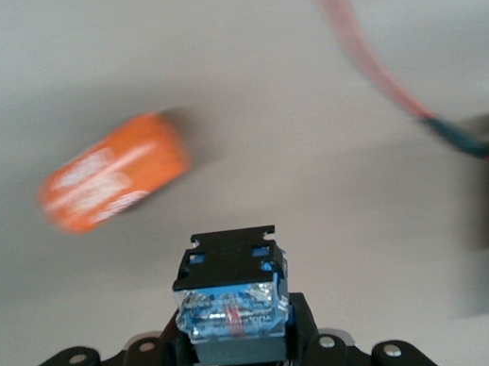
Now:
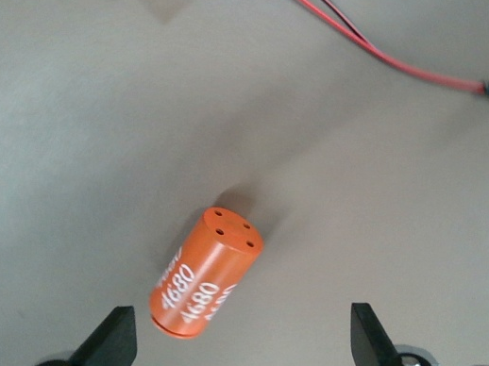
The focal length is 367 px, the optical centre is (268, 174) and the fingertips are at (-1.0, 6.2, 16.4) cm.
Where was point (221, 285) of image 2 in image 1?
[136, 183]
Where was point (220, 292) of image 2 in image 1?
[131, 190]
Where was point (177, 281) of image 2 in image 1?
[88, 163]
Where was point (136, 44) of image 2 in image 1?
out of view
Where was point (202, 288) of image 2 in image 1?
[115, 177]
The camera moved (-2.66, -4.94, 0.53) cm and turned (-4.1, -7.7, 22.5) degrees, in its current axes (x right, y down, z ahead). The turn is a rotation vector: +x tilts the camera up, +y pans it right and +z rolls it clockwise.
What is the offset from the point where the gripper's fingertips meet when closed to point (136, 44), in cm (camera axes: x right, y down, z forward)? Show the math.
Match in image 1: out of view, so can't triangulate
Depth by eye ≈ 20.5 cm
Right of the camera = (x - centre x) · depth / focal length = (136 - 268) · 20.5 / 367 = -7.4 cm
Down from the camera = (y - centre y) · depth / focal length = (44 - 174) · 20.5 / 367 = -7.3 cm
Offset = (right, down, depth) - fingertips = (-7.4, -7.3, 20.5) - (-1.0, 6.2, 16.4) = (-6.4, -13.5, 4.1) cm
Between the fingers? no
